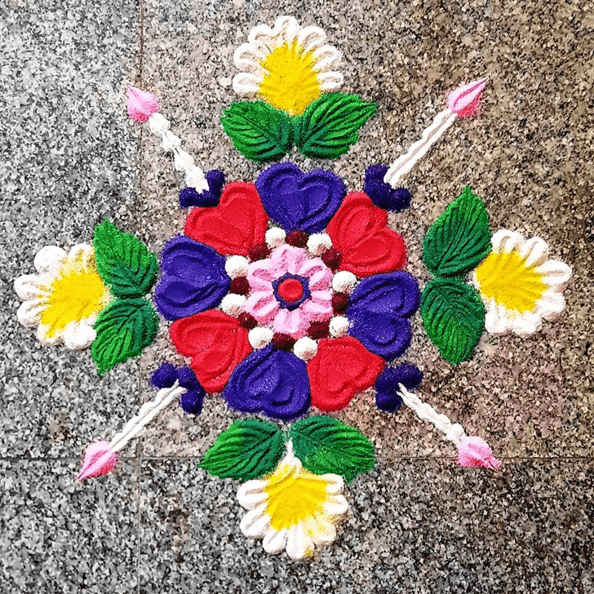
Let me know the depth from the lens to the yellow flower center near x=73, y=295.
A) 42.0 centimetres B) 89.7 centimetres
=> B
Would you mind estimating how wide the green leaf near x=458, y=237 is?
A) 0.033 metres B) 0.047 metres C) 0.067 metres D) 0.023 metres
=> C
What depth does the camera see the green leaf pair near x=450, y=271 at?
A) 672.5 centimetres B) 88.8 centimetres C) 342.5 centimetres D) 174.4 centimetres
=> B
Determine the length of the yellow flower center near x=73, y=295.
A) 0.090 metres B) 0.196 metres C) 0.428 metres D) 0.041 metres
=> A
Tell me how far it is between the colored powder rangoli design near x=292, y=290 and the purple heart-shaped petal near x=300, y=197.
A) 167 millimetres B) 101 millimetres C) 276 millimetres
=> B
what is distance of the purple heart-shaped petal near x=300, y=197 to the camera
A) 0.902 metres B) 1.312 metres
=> A
